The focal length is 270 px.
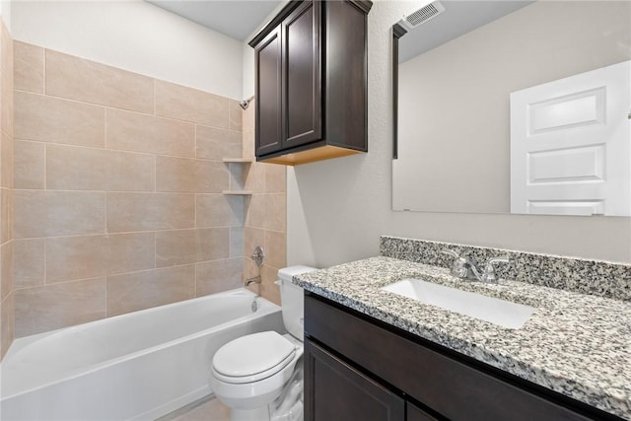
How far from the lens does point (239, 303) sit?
7.93 ft

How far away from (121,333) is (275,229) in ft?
4.29

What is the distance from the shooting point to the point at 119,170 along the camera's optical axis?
6.48 ft

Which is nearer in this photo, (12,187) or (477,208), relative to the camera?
(477,208)

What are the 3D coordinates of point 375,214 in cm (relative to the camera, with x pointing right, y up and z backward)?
(32, -2, -146)

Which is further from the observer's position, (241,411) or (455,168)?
(241,411)

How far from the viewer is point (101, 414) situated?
141 centimetres

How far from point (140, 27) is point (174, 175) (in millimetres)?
1109

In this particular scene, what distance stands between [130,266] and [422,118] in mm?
2189

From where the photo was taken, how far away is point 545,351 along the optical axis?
51cm

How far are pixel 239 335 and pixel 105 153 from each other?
158 centimetres

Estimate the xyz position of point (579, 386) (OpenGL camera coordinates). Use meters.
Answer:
(0.41, -0.27, -0.42)

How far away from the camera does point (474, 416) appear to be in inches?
21.8

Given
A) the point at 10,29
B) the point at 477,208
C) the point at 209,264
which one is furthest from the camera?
the point at 209,264

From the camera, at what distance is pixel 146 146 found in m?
2.08

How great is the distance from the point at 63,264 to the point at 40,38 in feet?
4.67

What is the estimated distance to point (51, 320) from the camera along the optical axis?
1.76 m

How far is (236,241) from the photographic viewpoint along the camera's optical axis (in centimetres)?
258

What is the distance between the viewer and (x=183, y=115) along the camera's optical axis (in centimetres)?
225

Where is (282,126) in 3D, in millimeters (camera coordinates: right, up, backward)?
(-185, 468, -1529)

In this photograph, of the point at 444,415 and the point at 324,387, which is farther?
the point at 324,387

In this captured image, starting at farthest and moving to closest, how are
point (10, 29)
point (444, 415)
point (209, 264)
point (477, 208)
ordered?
point (209, 264) > point (10, 29) > point (477, 208) > point (444, 415)

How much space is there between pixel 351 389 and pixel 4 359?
192 cm
